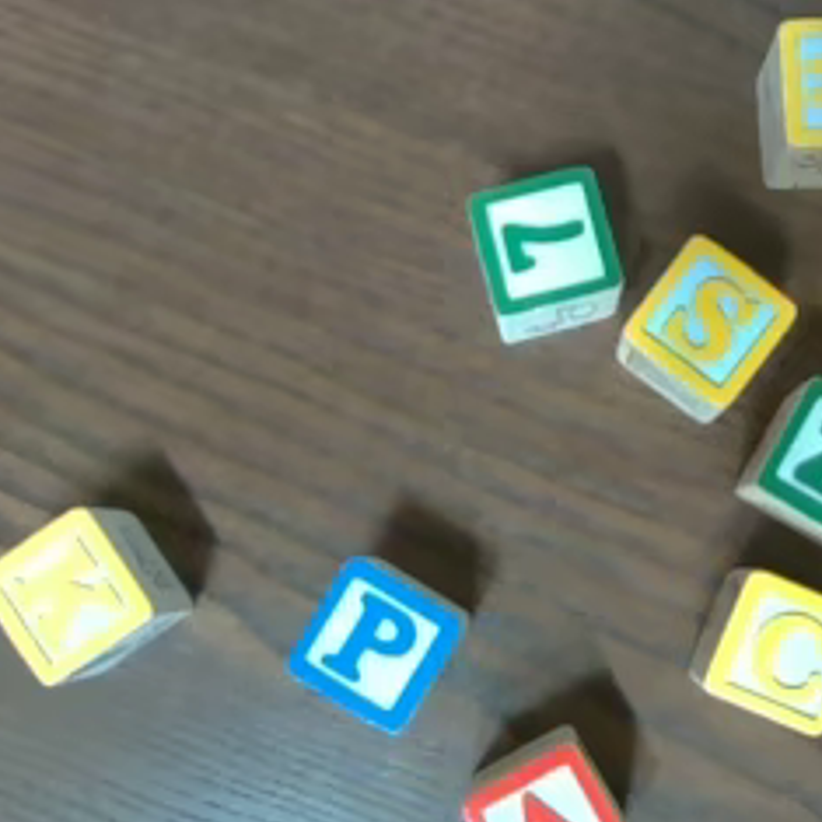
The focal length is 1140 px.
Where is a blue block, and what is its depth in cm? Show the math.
Location: (383, 638)
Edge pixels: (340, 706), (414, 583)
Size in the image = √((414 − 340)² + (706 − 583)²) = 144 px
True size ≈ 3.2 cm
Distance = focal length × true size ÷ size in the image = 1140 × 3.2 ÷ 144 = 25.3 cm
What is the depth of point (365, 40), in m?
0.292
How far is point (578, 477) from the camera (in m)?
0.288
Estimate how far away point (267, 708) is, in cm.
28.4
